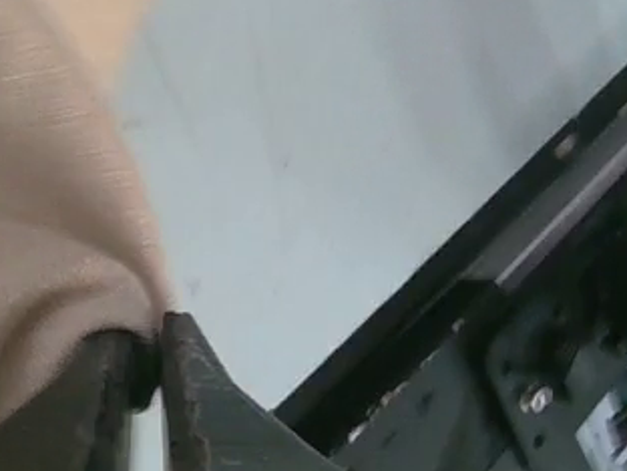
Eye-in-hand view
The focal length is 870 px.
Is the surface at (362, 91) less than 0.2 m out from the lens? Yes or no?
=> No.
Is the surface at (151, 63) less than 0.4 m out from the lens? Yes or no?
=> Yes.
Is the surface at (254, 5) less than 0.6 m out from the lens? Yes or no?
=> Yes.
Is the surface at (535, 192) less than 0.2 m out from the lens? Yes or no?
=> No.
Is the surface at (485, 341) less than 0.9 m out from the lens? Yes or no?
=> Yes.
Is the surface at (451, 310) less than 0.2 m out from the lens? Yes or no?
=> No.
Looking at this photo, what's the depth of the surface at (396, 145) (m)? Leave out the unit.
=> 0.354
